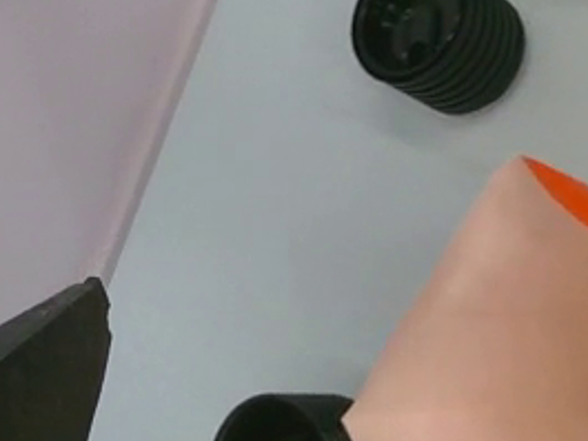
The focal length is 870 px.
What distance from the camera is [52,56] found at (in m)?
0.722

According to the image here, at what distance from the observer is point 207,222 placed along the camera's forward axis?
0.743 meters

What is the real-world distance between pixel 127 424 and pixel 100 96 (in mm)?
283

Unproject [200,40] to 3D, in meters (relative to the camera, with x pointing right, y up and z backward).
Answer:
(-0.084, 0.164, -0.796)

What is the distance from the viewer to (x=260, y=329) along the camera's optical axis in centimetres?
68.4

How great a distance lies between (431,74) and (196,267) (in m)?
0.300

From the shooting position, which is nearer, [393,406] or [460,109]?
[393,406]

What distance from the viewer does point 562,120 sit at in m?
0.550

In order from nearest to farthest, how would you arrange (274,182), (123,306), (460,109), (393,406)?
(393,406) → (460,109) → (274,182) → (123,306)

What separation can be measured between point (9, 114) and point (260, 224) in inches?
8.70

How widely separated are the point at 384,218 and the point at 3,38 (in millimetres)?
330

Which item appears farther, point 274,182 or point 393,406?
point 274,182

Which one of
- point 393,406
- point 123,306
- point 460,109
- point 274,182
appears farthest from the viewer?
point 123,306

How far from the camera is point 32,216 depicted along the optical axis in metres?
0.762

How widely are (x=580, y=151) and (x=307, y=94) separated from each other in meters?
0.240

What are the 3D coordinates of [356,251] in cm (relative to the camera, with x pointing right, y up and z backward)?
(4.7, -2.2, -63.8)

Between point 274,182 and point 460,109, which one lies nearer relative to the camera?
point 460,109

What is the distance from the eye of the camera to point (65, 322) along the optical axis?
0.130 meters

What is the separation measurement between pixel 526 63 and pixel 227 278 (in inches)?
11.69

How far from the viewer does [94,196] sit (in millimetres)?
797

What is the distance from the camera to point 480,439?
28.6 cm

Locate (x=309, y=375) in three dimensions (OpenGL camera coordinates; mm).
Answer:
(13, -114, -645)

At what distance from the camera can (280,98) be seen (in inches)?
28.14
